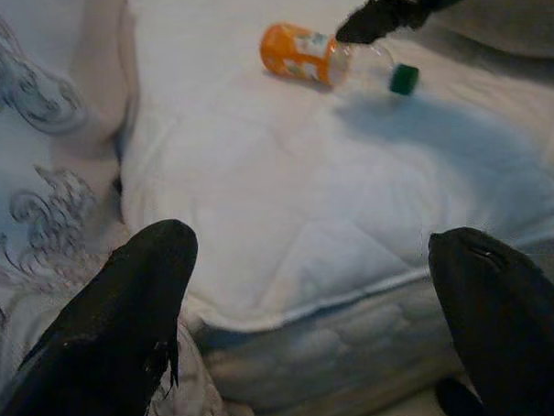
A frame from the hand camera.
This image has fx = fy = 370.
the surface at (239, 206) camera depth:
357 millimetres
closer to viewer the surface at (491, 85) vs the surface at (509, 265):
the surface at (509, 265)
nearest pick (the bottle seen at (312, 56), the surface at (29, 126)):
the surface at (29, 126)
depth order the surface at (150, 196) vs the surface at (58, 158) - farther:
the surface at (150, 196)
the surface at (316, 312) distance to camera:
345 millimetres
